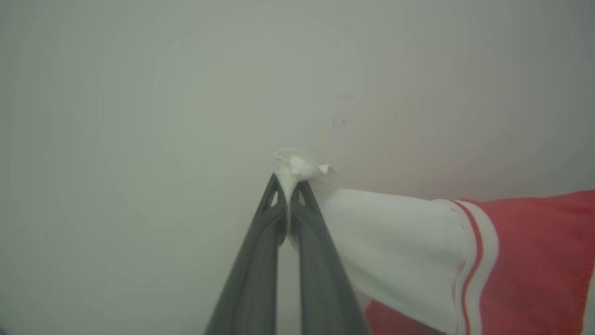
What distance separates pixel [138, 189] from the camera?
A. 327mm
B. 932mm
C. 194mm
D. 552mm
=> A
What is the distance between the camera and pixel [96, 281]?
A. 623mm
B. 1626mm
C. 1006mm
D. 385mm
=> D
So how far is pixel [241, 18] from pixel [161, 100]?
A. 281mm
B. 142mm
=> B
